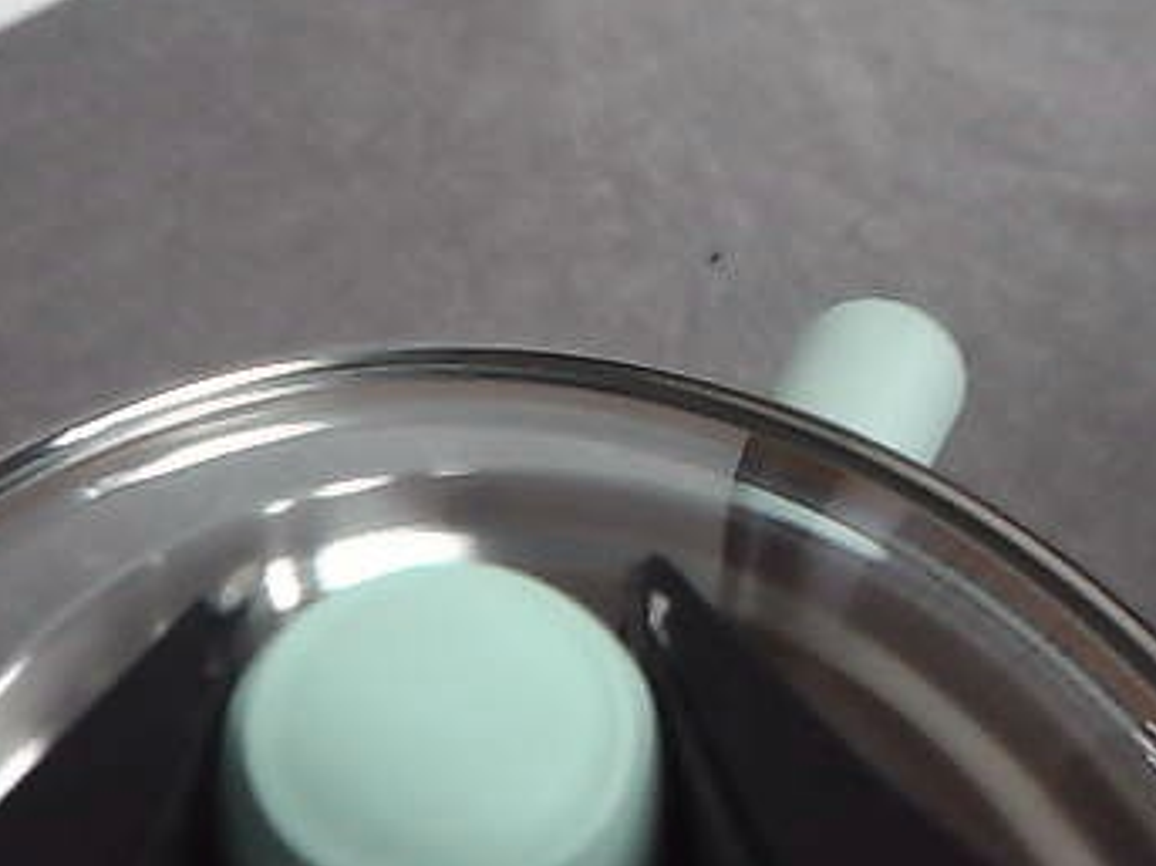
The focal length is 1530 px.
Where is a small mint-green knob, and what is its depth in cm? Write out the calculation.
Pixel: (439, 790)
Endpoints: (220, 808), (655, 808)
Span in pixels = 655 - 220 = 435 px
Actual span ≈ 2.7 cm
Distance = focal length * actual span / span in pixels = 1530 * 2.7 / 435 = 9.5 cm
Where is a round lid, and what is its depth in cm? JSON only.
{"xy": [972, 665], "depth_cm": 15.9}
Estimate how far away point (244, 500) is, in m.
0.178
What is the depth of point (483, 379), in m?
0.184
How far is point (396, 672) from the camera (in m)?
0.102
